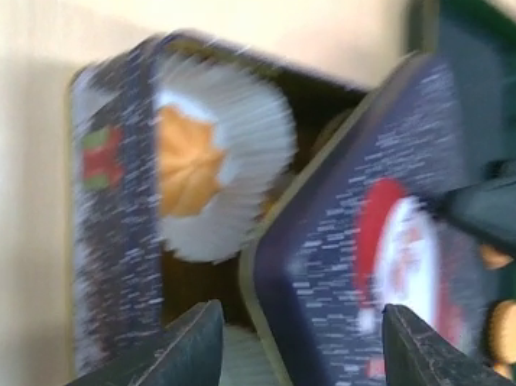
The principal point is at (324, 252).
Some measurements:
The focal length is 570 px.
vector from the fingertips to the lid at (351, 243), camera axes (x right, y down, z forward), in inches?
[0.6, -0.8, 1.2]
I'm trying to figure out where the orange swirl cookie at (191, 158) is compared to the tips of the gripper fingers. Can you give me x, y, z in inches? The axes follow the camera: x right, y down, z forward.
[-1.5, -1.9, 1.4]
